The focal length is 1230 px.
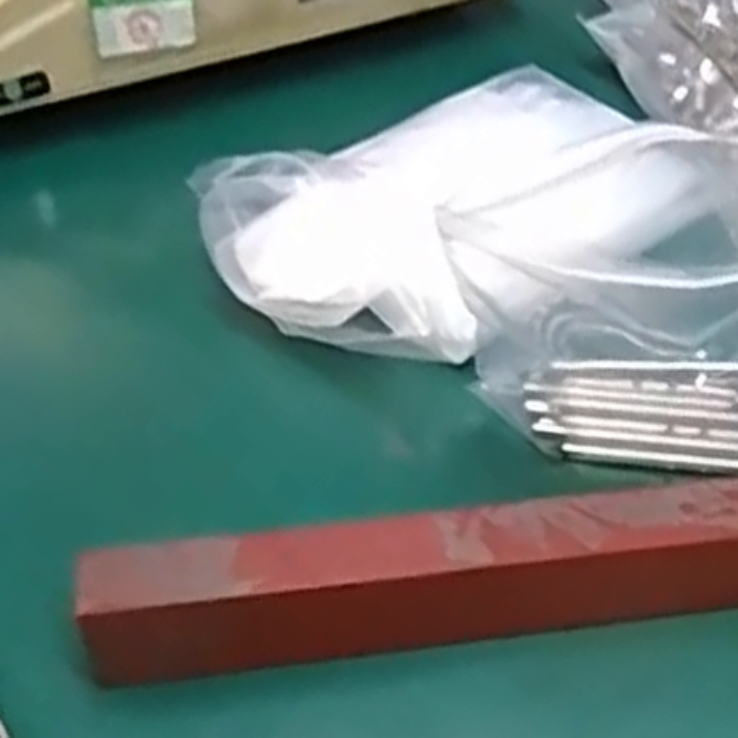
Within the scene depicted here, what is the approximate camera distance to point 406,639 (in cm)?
39.3

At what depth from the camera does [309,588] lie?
0.375 m

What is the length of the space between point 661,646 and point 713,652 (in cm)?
1.8

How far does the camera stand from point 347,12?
2.185 ft

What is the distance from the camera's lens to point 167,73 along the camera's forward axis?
25.25 inches

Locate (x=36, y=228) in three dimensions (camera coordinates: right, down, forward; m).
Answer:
(-0.154, -0.062, 0.629)

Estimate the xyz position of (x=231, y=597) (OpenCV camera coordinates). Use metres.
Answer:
(-0.041, 0.069, 0.373)

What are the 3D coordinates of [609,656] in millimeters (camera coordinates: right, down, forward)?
(78, 93, 386)

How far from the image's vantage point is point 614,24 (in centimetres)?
65.8

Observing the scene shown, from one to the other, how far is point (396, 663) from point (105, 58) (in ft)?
1.146

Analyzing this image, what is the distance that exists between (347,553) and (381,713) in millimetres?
52

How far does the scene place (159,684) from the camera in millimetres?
391

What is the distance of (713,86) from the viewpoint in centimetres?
60.6

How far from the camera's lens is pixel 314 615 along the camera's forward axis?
1.256ft

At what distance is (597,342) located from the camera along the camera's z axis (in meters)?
0.466

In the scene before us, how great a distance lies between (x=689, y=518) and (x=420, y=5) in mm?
386

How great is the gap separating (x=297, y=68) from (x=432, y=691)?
37.7cm
